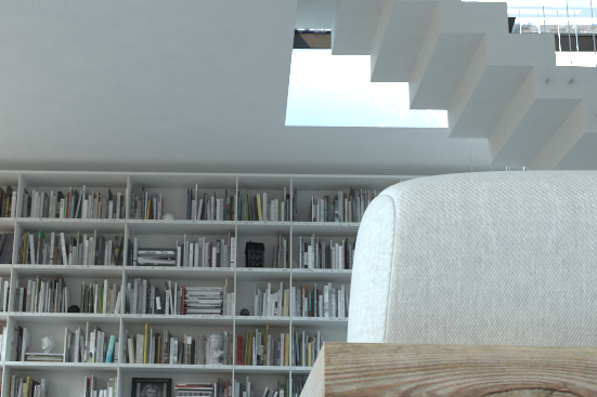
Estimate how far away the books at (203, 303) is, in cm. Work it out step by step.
Opposite edges: (184, 303), (222, 303)
Real size ≈ 28.9 cm
Apparent size = 222 − 184 = 38 px
Focal length ≈ 960 px
Distance = focal length × real size ÷ apparent size = 960 × 28.9 ÷ 38 = 730.1 cm
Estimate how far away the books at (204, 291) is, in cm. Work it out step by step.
Opposite edges: (185, 290), (223, 290)
Real size ≈ 29.2 cm
Apparent size = 223 − 185 = 38 px
Distance = focal length × real size ÷ apparent size = 960 × 29.2 ÷ 38 = 737.7 cm
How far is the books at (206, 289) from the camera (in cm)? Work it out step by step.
Opposite edges: (185, 289), (223, 289)
Real size ≈ 29.2 cm
Apparent size = 223 − 185 = 38 px
Distance = focal length × real size ÷ apparent size = 960 × 29.2 ÷ 38 = 737.7 cm
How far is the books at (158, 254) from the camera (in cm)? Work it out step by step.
Opposite edges: (137, 255), (175, 255)
Real size ≈ 29.2 cm
Apparent size = 175 − 137 = 38 px
Distance = focal length × real size ÷ apparent size = 960 × 29.2 ÷ 38 = 737.7 cm
